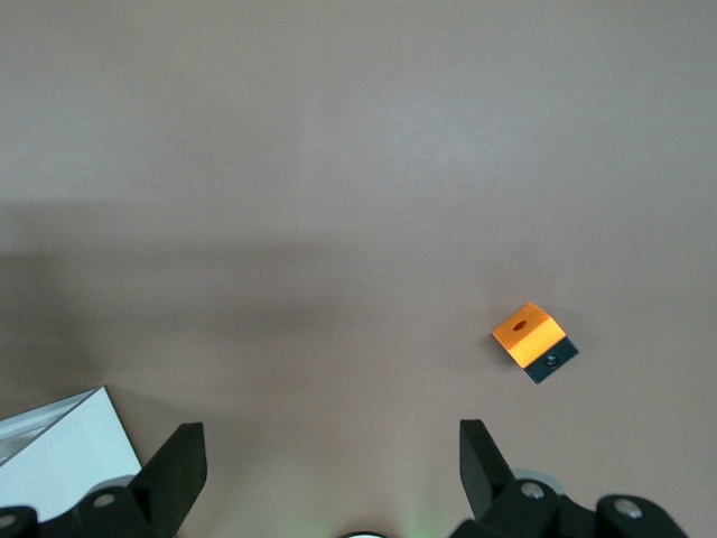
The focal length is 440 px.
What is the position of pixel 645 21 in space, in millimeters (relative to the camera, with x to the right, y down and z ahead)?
(360, -315, 544)

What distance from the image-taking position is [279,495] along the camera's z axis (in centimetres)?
68.9

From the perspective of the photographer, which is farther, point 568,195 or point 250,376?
point 250,376

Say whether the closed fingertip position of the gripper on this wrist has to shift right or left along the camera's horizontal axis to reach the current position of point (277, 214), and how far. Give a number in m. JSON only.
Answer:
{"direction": "left", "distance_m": 0.105}

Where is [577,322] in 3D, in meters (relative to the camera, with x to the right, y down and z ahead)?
(0.315, 0.075, 0.628)

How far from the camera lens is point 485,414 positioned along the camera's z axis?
0.659 metres

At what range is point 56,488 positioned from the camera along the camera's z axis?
0.512 metres

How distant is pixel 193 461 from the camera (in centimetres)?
14.1

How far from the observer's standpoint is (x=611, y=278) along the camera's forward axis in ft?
2.013

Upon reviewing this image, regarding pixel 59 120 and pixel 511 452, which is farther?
pixel 511 452

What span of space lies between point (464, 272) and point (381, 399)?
0.227m

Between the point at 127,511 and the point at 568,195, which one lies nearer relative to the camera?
the point at 127,511

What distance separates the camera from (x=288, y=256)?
0.611 m

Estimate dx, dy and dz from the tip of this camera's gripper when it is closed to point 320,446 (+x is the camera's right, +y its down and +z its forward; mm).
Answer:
(-52, 213, 507)

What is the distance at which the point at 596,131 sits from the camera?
57.3cm

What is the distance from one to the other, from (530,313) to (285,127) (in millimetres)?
418

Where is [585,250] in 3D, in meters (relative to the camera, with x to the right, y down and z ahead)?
(0.315, -0.029, 0.606)

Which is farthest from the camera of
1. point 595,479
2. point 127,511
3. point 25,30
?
point 595,479

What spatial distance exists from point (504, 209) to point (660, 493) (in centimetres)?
52.9

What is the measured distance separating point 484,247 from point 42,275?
63.2 cm

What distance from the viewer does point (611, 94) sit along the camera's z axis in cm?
56.3

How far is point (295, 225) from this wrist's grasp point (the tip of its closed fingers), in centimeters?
46.2

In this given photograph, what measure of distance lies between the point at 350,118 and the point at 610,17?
13.85 inches

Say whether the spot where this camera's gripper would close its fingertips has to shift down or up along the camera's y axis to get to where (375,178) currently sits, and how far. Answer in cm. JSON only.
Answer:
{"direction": "up", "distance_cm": 18.4}

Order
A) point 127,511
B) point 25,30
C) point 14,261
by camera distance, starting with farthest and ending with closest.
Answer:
point 14,261
point 25,30
point 127,511

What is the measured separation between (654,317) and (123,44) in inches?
32.33

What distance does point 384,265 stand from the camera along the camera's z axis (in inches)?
24.11
